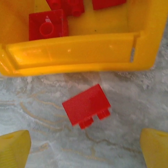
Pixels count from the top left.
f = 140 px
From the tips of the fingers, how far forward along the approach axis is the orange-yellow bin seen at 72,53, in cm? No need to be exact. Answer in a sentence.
The forward distance from the fingertips along the gripper's axis to the orange-yellow bin seen at 72,53 is 3 cm.
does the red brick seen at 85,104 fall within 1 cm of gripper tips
No.
